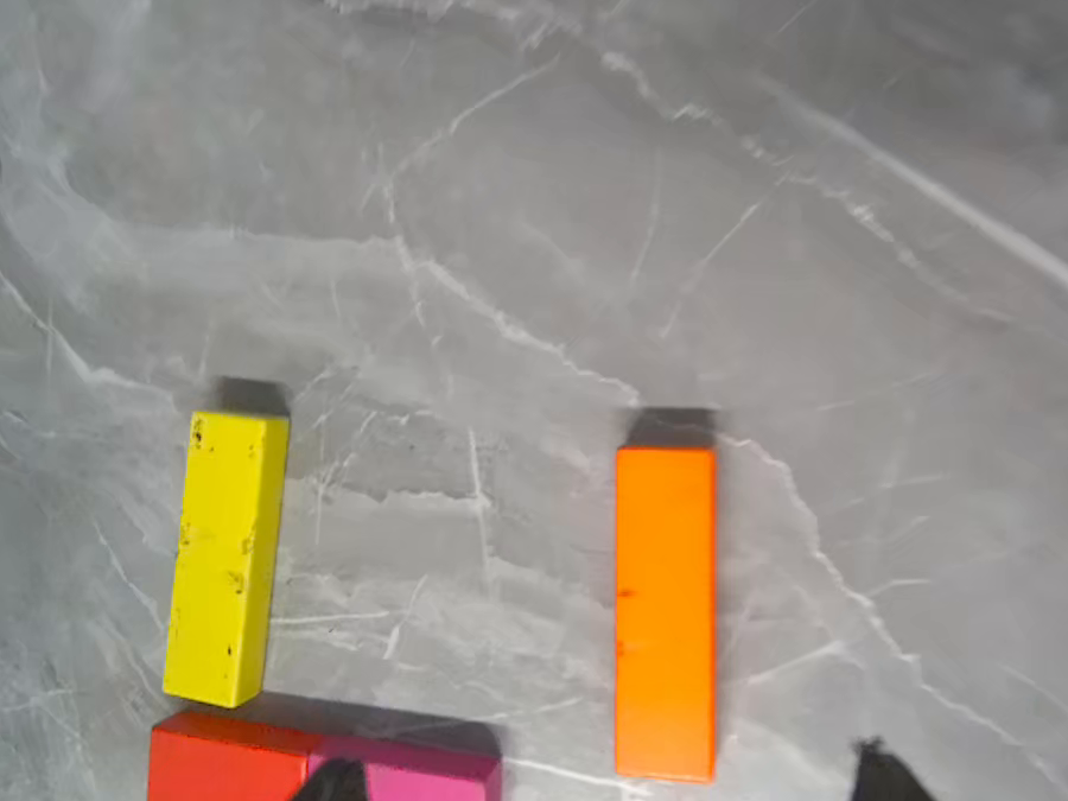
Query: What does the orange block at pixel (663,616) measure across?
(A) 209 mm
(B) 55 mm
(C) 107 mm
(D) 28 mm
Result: (D)
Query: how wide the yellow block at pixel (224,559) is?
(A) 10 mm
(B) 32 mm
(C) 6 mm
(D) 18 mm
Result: (B)
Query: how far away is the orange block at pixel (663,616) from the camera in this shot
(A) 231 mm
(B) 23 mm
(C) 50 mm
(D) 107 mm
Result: (A)
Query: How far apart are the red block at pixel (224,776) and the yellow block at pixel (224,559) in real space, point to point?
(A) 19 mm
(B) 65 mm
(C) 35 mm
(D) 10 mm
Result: (B)
